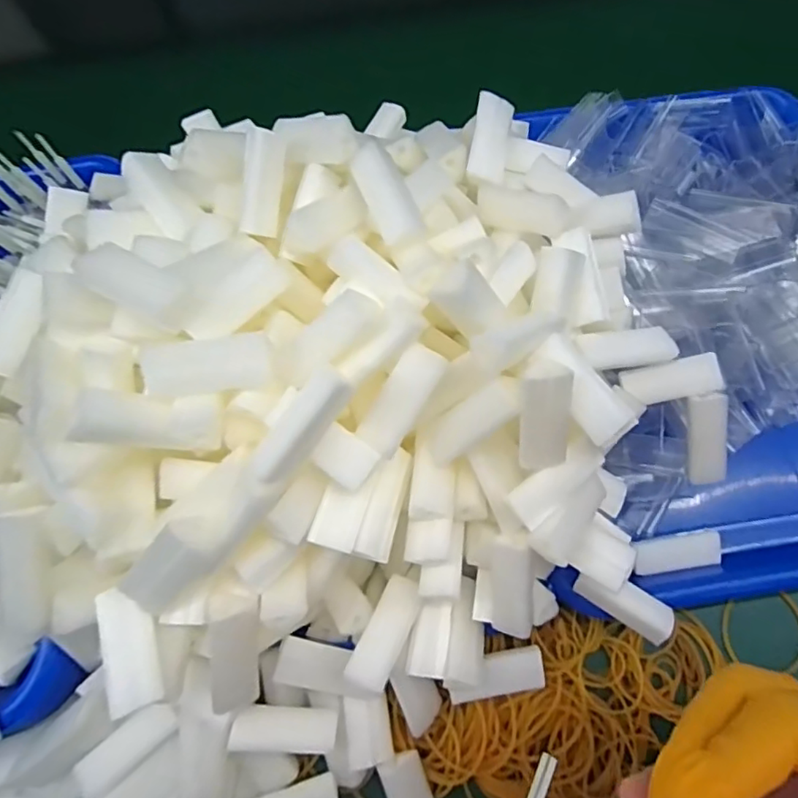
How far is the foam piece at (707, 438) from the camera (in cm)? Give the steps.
Endpoints: (707, 394), (707, 484)
True size ~ 4.3 cm
Size in pixels = 484 - 394 = 90 px
Focal length ~ 580 px
Distance = focal length * true size / size in pixels = 580 * 4.3 / 90 = 27.7 cm
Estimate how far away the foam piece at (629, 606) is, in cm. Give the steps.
Endpoints: (579, 574), (671, 635)
True size ~ 5.2 cm
Size in pixels = sqrt((671 - 579)**2 + (635 - 574)**2) = 110 px
Distance = focal length * true size / size in pixels = 580 * 5.2 / 110 = 27.4 cm
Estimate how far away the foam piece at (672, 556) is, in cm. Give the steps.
Endpoints: (635, 560), (721, 546)
True size ~ 4.6 cm
Size in pixels = sqrt((721 - 635)**2 + (560 - 546)**2) = 87 px
Distance = focal length * true size / size in pixels = 580 * 4.6 / 87 = 30.7 cm
